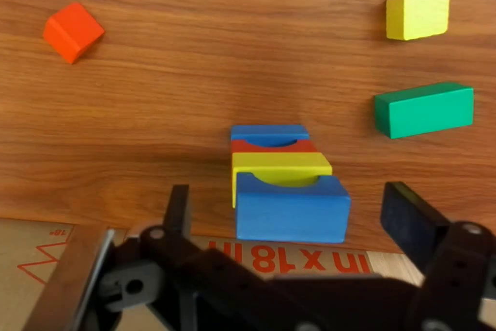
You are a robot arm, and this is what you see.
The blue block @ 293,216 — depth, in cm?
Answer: The depth is 19.2cm.
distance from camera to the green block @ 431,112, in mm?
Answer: Close to 262mm.
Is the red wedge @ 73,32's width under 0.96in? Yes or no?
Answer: no
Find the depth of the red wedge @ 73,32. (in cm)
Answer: Depth: 25.8cm.
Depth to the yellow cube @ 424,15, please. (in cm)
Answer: Maybe 23.7cm.
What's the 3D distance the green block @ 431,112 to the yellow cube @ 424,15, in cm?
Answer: About 6.9cm.
